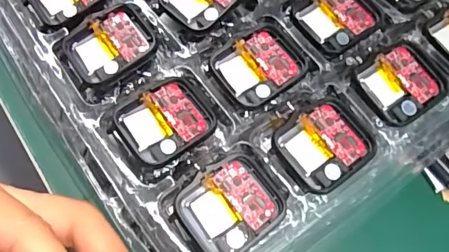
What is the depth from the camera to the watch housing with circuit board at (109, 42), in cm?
23.3
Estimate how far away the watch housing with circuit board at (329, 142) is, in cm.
21.7
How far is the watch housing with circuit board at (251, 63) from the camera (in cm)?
23.0
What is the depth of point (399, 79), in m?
0.228
